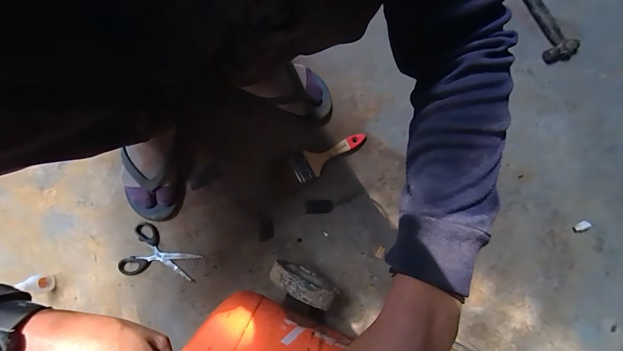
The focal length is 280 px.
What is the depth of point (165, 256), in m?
0.524
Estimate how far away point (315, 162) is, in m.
0.548
